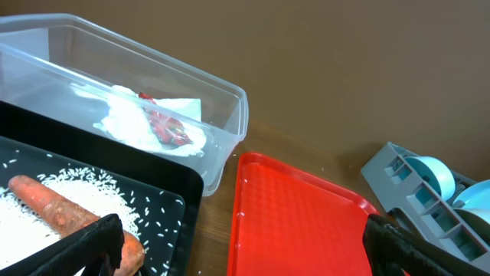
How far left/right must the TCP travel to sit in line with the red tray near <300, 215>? The left/right displacement of the red tray near <300, 215> relative to the tool tip is 0.088 m to the right.
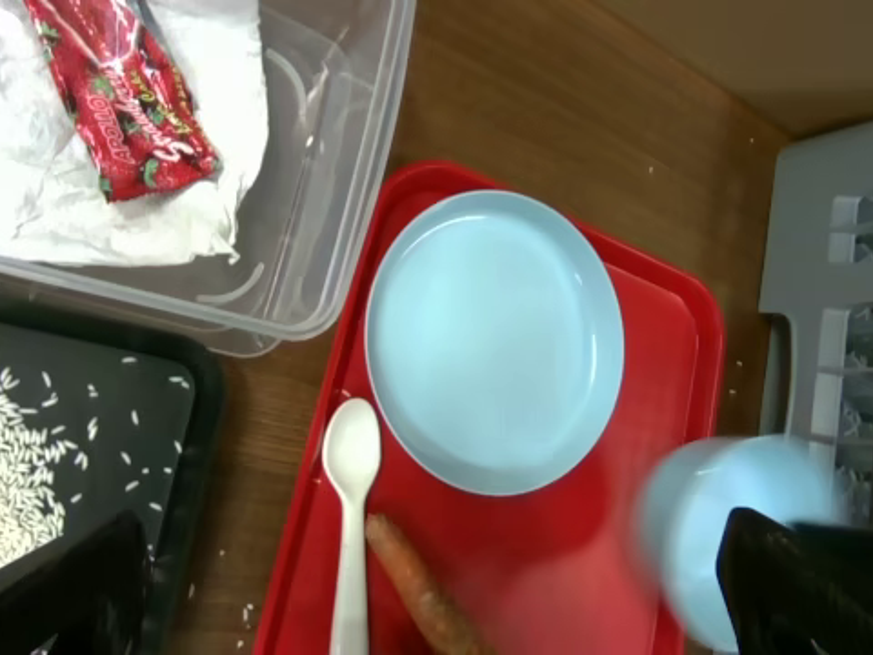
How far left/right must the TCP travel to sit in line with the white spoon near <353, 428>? The left/right displacement of the white spoon near <353, 428> relative to the tool tip is 0.046 m to the left.
